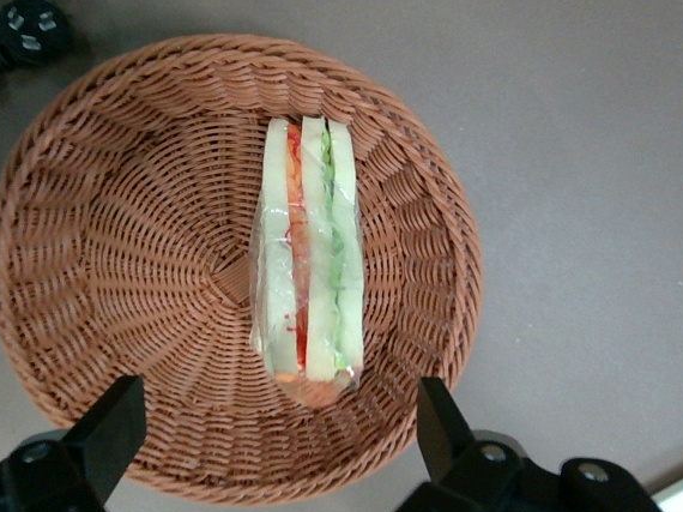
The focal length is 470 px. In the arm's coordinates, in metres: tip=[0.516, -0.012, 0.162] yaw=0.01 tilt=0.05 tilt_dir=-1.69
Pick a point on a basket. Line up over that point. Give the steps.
Basket: at (122, 205)
Going straight down, the gripper lands at: (291, 335)
Gap right in the picture ≈ -0.118 m
Gap up in the picture ≈ 0.041 m
Picture right, in the arm's axes = (cos(yaw), sin(yaw)) = (cos(0.01), sin(0.01)) = (1.000, 0.010)
Picture up, in the arm's axes = (-sin(yaw), cos(yaw)) = (-0.010, 1.000)
Move = gap right × picture right + gap up × picture up = -0.118 × (1.000, 0.010) + 0.041 × (-0.010, 1.000) = (-0.118, 0.040) m
Goal = tip + move = (0.516, -0.012) + (-0.118, 0.040) = (0.398, 0.028) m
Length of the move = √((-0.118)² + 0.040²) = 0.125 m
Lined up before moving (within 0.02 m)? 0.125 ≥ 0.02, so no
